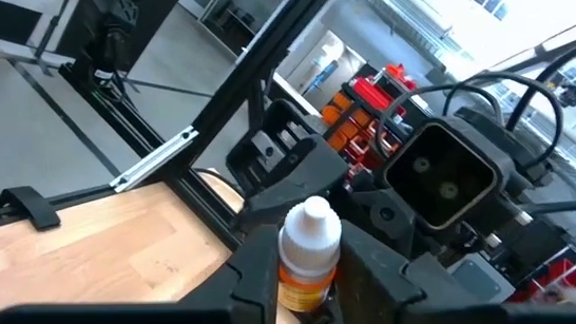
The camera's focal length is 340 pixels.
1. Which one is closer up, the spot at pixel (31,256) or the orange food coloring bottle at (308,260)?
A. the orange food coloring bottle at (308,260)
B. the spot at pixel (31,256)
A
2. Give me the range from the camera to the spot at pixel (294,243).
A. 9 cm
B. 5 cm
A
3. Quick one: the spot at pixel (85,164) or the spot at pixel (176,227), which is farther out from the camera?
A. the spot at pixel (85,164)
B. the spot at pixel (176,227)
A
4. Say the depth of the spot at pixel (61,282).
A. 55 cm
B. 31 cm
B
